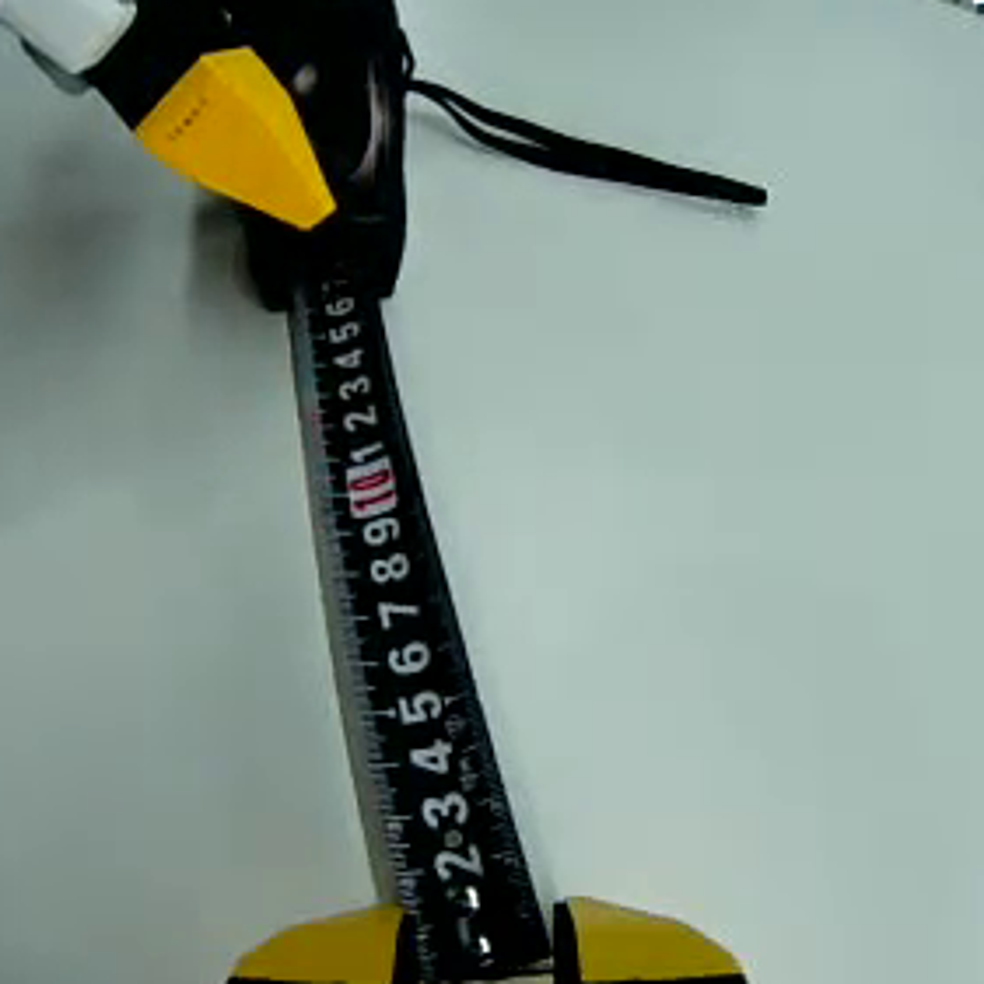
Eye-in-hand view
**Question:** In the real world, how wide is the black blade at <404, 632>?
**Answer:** Around 2.6 centimetres, I'd say.

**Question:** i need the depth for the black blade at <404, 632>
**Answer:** Somewhere near 14.0 centimetres.

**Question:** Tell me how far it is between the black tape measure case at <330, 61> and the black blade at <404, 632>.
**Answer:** Somewhere around 13.5 centimetres.

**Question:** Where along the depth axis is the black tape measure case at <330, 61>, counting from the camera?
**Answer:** 14.5 centimetres or so.

